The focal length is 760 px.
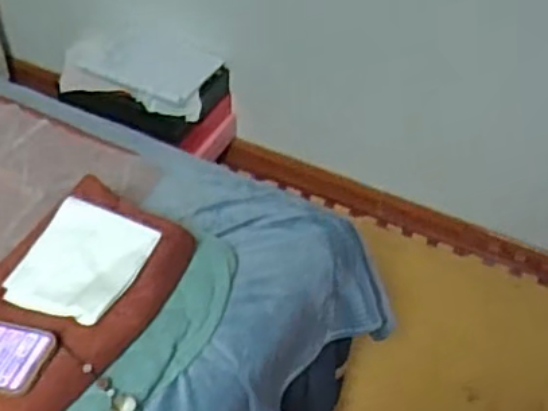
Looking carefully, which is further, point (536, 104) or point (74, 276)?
point (536, 104)

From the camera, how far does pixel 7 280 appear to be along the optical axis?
862 millimetres

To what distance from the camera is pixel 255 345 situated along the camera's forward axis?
0.918 m

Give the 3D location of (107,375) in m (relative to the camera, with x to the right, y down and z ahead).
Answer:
(-0.175, 0.179, 0.819)

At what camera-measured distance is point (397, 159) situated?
2037 millimetres

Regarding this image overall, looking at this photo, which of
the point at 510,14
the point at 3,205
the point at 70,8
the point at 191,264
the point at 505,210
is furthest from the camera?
the point at 70,8

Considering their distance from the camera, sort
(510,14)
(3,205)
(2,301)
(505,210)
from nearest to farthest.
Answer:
(2,301)
(3,205)
(510,14)
(505,210)

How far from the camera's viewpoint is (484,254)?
180.6cm

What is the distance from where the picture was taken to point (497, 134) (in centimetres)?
184.2

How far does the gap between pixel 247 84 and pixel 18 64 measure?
2.024 feet

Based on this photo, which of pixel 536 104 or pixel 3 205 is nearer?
pixel 3 205

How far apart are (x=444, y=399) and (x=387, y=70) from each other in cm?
87.1

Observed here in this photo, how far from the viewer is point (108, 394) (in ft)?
2.656

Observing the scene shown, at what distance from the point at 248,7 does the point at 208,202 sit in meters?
1.067

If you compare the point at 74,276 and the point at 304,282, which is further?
the point at 304,282

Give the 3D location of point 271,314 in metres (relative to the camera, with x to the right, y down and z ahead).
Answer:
(-0.002, 0.135, 0.947)

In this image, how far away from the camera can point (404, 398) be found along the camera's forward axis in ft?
4.932

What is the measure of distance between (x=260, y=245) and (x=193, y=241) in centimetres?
10.3

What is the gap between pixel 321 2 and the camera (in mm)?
1939

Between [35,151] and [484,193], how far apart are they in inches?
46.57

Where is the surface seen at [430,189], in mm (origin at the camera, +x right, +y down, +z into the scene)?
(420, -44, 2007)

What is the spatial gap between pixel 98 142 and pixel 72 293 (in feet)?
1.144

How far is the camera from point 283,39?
2015 millimetres
